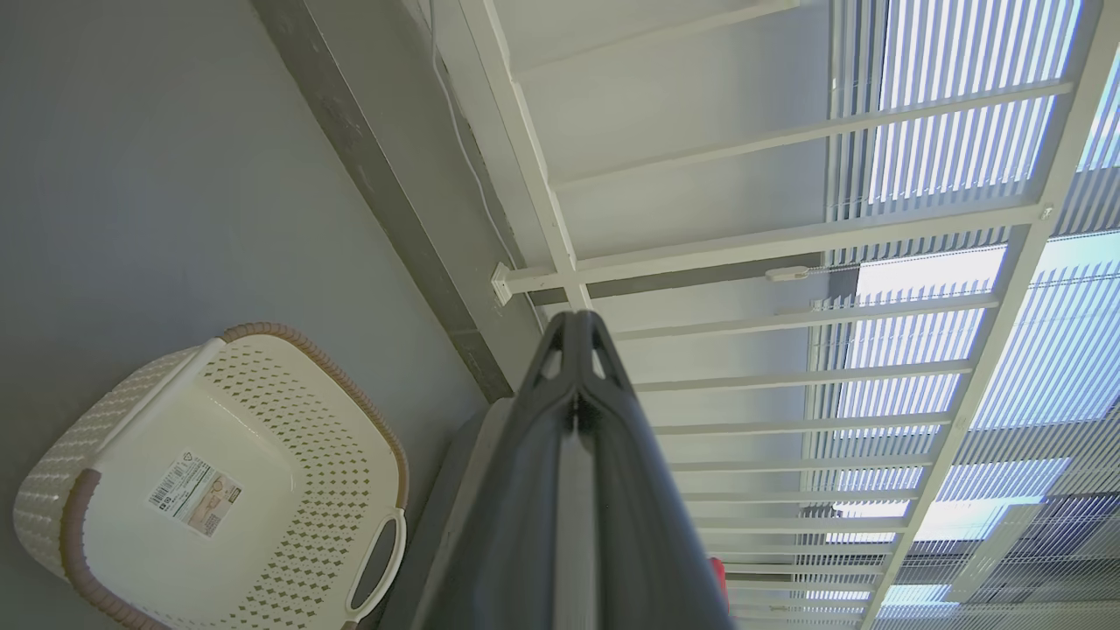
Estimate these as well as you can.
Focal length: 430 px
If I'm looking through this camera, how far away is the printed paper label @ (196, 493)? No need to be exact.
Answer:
About 0.40 meters.
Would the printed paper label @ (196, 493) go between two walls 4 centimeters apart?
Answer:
No.
